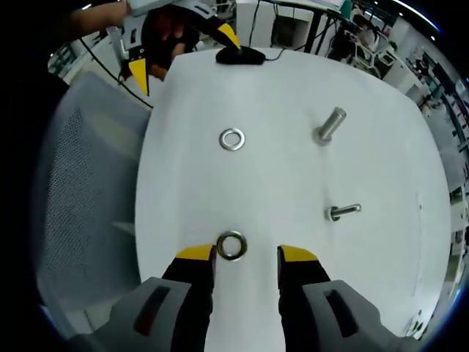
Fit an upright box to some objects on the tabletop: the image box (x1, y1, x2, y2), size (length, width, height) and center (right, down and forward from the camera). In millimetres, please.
1. silver metal bolt: [325, 204, 361, 221], [19, 13, 61], [121, 42, 144] mm
2. silver metal bolt: [313, 107, 347, 146], [27, 21, 66], [129, -66, 179] mm

